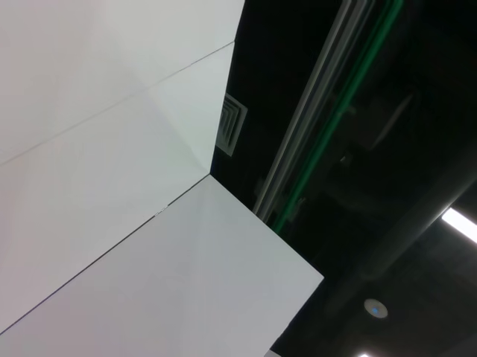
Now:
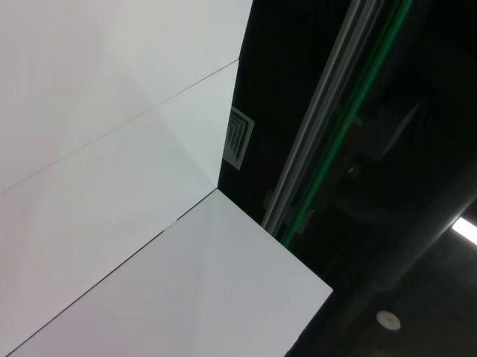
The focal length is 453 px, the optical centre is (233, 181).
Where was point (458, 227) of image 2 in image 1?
[448, 218]
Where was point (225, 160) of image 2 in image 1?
[217, 146]
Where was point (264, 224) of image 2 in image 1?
[255, 212]
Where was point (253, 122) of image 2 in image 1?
[245, 109]
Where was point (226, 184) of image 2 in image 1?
[218, 170]
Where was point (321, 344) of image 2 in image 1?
[309, 331]
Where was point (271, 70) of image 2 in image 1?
[265, 56]
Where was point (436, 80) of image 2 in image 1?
[431, 70]
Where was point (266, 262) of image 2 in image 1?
[258, 249]
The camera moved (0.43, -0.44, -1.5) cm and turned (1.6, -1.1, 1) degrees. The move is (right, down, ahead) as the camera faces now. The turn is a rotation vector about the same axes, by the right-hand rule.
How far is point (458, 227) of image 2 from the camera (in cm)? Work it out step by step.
Same point in image 1: (448, 218)
Lens distortion: small
Without the rotation = (448, 218) rotated by (-1.6, 1.1, -1) degrees = (460, 227)
Shift in x = 460 - 458 = 2 px, too small to triangulate
Depth by eye ~ 273.6 cm
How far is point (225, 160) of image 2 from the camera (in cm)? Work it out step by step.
Same point in image 1: (217, 146)
Lens distortion: small
Without the rotation = (217, 146) rotated by (-1.6, 1.1, -1) degrees = (225, 159)
Shift in y = 159 - 160 = -1 px, too small to triangulate
Depth by eye ~ 328.6 cm
